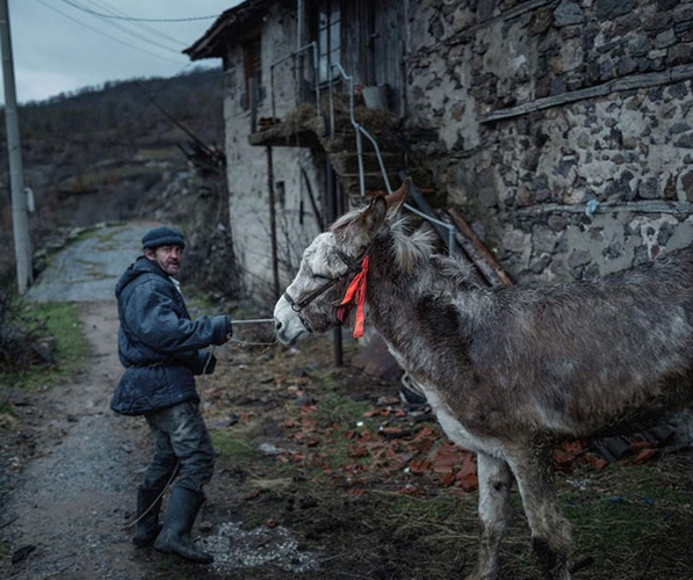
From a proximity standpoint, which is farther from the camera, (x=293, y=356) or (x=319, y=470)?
(x=293, y=356)

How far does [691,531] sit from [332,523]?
2.52 m

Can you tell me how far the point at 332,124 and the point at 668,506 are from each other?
6.01m

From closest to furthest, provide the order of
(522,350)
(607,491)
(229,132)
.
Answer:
(522,350)
(607,491)
(229,132)

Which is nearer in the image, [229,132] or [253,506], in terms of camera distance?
[253,506]

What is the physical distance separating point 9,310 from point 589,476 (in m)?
8.60

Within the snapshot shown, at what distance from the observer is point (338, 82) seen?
1123cm

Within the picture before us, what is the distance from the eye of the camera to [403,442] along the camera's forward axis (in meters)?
6.17

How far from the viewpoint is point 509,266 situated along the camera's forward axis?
24.1ft

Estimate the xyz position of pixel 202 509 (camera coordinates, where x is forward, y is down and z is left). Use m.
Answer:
(5.05, 1.77, 1.16)

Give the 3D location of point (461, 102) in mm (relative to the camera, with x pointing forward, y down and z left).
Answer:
(7973, -2386, -1466)

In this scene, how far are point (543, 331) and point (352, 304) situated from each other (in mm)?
1036

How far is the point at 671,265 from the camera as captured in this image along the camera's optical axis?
140 inches

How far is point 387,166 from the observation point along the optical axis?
334 inches

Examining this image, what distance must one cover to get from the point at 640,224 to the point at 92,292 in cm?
1423

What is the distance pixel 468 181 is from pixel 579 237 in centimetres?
200

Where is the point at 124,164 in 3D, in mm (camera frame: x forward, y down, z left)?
(45351, -8966, 15781)

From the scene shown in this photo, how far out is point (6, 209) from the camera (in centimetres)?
2958

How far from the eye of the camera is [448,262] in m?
3.55

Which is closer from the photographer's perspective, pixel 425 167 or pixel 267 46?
pixel 425 167

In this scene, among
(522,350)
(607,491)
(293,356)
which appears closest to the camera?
(522,350)

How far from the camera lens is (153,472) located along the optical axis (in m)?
4.46

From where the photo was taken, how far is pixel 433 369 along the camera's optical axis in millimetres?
3356
